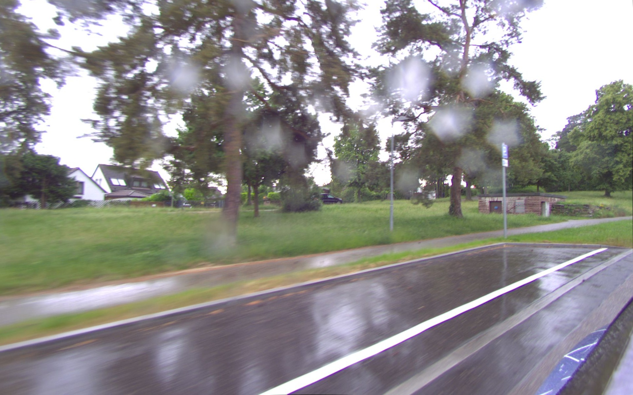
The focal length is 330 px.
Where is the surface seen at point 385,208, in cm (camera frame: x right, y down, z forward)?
(597, 118, 2668)

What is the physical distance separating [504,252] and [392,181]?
7236 millimetres

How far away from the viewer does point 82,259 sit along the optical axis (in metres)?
6.66

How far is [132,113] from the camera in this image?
8279mm

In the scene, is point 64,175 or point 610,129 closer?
point 64,175

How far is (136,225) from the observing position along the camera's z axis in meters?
14.7

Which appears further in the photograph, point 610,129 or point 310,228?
point 610,129

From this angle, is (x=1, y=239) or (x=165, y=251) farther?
(x=1, y=239)

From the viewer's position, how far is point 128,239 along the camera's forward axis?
11.1m

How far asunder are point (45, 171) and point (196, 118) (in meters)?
27.9

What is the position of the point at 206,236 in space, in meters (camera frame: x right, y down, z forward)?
(-3.76, 1.49, 11.70)

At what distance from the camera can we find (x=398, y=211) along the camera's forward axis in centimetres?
2433

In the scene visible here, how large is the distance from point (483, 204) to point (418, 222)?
1344 centimetres

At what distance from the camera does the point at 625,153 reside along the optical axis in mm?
41729

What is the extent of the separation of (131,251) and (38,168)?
98.4 feet

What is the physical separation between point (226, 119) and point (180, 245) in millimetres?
3591

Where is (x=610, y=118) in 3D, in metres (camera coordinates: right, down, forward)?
(38.36, -9.35, 42.07)

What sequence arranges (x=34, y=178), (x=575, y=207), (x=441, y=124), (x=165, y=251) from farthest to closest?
(x=34, y=178)
(x=575, y=207)
(x=441, y=124)
(x=165, y=251)

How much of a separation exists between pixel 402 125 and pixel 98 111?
15854 millimetres

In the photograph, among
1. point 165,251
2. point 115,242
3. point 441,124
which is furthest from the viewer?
point 441,124

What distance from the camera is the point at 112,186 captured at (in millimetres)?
47522

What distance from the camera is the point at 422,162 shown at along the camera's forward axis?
16.8 m

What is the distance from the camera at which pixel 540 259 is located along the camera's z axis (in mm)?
7634
